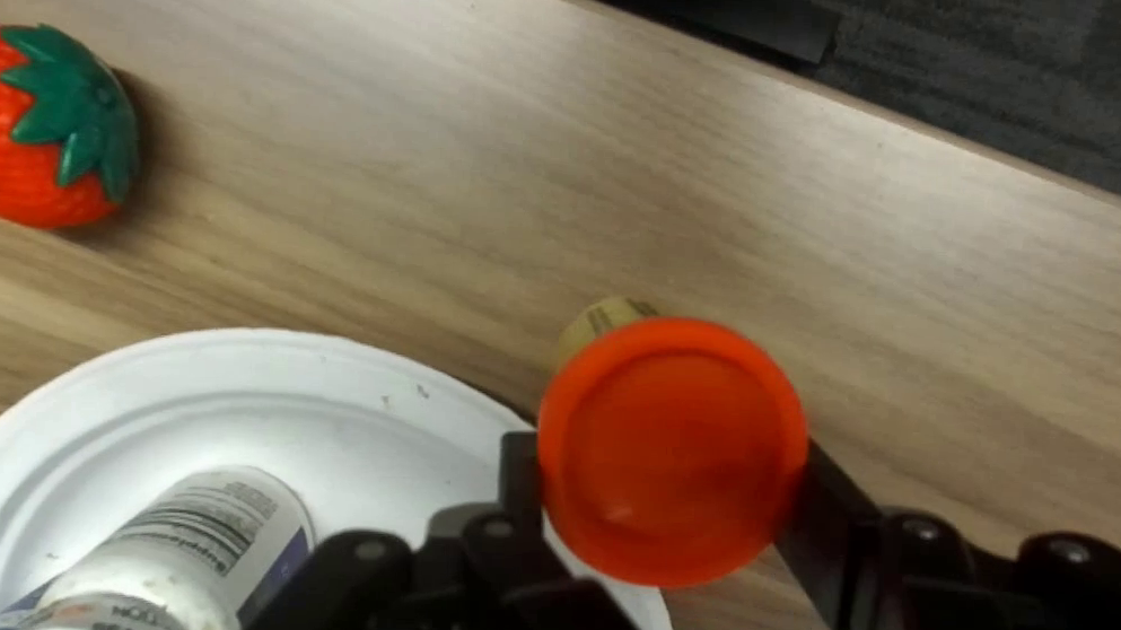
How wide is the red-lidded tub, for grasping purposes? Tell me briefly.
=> Close to 4.9 centimetres.
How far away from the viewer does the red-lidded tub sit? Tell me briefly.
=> 15.3 centimetres, roughly.
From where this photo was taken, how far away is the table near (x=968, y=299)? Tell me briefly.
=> Its depth is about 21.5 centimetres.
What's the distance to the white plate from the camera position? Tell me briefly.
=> Maybe 21.4 centimetres.
